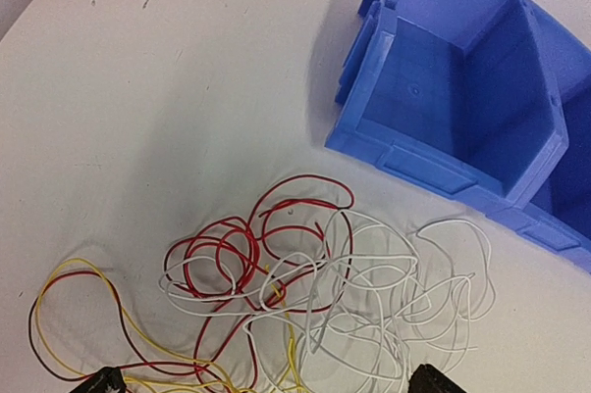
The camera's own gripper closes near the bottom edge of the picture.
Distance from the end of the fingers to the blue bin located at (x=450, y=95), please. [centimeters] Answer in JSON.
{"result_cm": 33.0}
